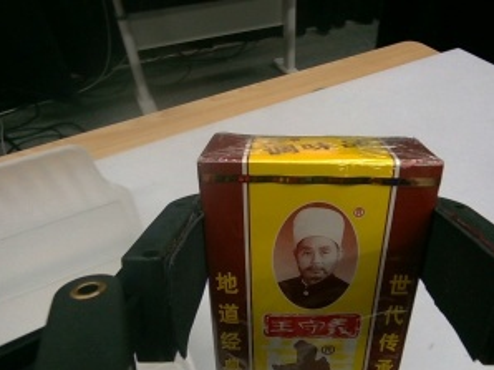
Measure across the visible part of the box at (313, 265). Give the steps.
Actual size ≈ 5.4 cm
Edges: (209, 265), (420, 265)
Size in the image = 420 − 209 = 211 px
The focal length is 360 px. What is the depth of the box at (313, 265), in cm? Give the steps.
Distance from the camera = focal length × actual size / size in the image = 360 × 5.4 / 211 = 9.2 cm
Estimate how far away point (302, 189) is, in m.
0.084
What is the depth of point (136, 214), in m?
0.265
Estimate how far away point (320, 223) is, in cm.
8.7
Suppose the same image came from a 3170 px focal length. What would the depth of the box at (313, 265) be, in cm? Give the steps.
Distance from the camera = focal length × actual size / size in the image = 3170 × 5.4 / 211 = 81.1 cm
